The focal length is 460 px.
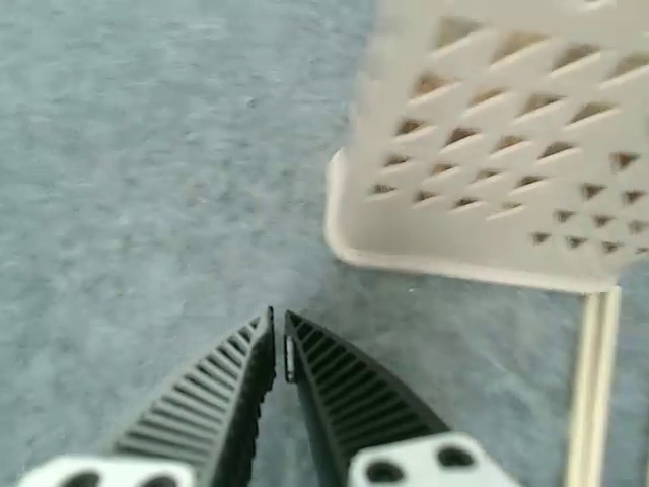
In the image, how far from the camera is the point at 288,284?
0.206 meters

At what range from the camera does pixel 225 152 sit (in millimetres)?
237

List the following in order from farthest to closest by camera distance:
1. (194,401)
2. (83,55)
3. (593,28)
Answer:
(83,55) → (593,28) → (194,401)

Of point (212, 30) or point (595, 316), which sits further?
point (212, 30)

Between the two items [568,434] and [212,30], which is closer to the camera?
[568,434]

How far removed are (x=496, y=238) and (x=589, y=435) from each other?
88 millimetres

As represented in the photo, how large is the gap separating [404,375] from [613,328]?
4.06 inches

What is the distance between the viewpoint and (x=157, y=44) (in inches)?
10.58

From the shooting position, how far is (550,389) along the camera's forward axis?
19.8 cm

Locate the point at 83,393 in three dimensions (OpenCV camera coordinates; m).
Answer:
(-0.090, 0.056, 0.173)

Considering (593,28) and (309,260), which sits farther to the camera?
(309,260)

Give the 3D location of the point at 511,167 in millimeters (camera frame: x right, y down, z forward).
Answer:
(65, -26, 157)

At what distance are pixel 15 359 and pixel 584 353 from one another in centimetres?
23.8

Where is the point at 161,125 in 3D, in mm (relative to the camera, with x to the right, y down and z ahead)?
(-84, -62, 240)

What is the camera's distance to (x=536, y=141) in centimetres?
14.6

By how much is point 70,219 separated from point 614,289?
0.255 m

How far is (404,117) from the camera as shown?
0.479 ft

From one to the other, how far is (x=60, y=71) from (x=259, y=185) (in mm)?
128

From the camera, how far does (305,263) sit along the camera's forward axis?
21.2 centimetres

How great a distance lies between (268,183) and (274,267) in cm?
4.7

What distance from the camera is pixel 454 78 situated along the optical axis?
0.433 ft

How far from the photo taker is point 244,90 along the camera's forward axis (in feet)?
0.854

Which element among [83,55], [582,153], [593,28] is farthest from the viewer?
[83,55]
